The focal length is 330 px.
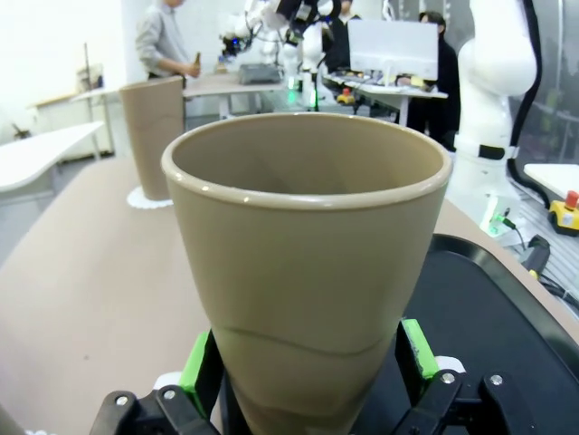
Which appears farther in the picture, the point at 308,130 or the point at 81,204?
the point at 81,204

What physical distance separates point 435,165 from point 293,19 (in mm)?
630

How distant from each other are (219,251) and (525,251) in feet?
2.02

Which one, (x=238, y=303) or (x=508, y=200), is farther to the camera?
(x=508, y=200)

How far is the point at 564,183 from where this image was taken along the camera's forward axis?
0.70 m

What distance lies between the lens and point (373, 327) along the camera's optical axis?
8.6 centimetres

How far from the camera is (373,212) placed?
0.06m

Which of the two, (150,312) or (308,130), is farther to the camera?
(150,312)

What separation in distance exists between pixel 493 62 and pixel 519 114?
0.12m

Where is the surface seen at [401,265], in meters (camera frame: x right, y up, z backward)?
(0.027, -0.010, -0.076)

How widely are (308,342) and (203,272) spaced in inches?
1.30

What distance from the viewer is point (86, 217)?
1.290 feet

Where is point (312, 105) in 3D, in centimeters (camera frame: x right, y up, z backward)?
(13.8, 69.2, -186.8)

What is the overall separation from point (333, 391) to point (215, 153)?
96 mm

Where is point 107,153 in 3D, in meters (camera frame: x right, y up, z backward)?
(-2.105, 0.799, -3.360)

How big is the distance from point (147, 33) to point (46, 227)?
1807 millimetres

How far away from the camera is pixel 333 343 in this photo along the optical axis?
8.4cm

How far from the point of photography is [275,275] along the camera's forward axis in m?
0.07

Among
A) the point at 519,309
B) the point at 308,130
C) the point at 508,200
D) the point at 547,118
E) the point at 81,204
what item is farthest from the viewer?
the point at 547,118

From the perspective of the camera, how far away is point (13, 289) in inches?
10.23

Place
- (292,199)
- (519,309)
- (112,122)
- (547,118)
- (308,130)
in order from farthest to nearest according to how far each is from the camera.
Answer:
(112,122), (547,118), (519,309), (308,130), (292,199)

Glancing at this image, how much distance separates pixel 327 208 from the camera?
61 mm

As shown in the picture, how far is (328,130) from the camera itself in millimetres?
133
